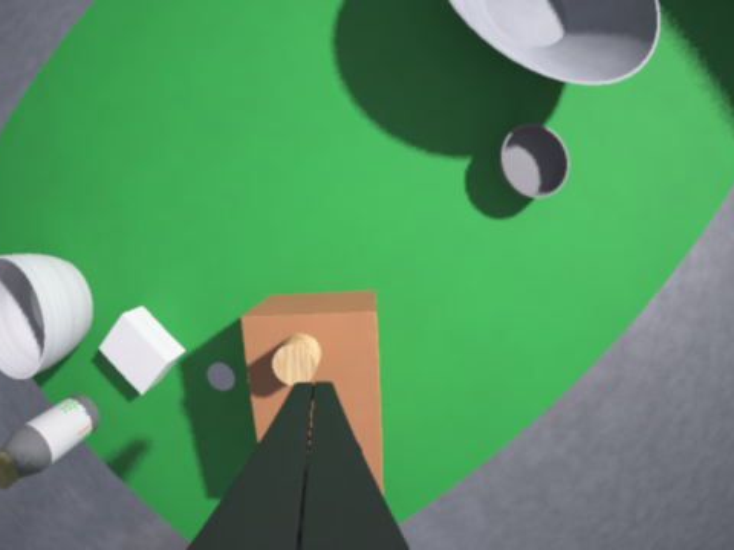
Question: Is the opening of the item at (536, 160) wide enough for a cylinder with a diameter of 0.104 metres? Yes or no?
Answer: no

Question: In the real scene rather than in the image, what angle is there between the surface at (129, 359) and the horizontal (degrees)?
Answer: 0 deg

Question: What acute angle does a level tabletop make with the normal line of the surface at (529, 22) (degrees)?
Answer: 90 deg

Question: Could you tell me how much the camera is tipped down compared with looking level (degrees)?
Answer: 83 deg

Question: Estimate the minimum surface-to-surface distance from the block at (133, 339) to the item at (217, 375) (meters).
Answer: 0.025 metres

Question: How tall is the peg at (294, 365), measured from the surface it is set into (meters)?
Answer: 0.023 metres

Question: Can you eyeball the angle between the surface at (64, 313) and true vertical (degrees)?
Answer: 3 deg

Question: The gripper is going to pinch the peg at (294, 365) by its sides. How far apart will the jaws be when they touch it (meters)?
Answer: 0.024 metres

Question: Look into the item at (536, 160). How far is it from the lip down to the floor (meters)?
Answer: 0.018 metres

